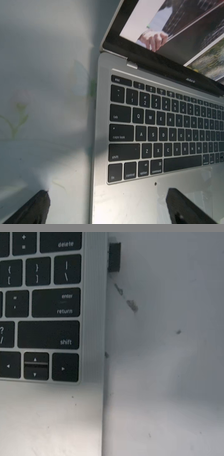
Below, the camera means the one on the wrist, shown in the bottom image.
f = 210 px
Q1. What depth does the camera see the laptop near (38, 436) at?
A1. 13.3 cm

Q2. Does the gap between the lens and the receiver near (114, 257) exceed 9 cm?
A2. Yes

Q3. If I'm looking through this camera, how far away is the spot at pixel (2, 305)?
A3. 13.0 cm

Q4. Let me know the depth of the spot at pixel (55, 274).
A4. 13.0 cm

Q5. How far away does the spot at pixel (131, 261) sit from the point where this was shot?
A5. 13.7 cm

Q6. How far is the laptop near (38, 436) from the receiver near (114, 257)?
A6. 11.8 cm

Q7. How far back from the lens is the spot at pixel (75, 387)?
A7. 13.3 cm

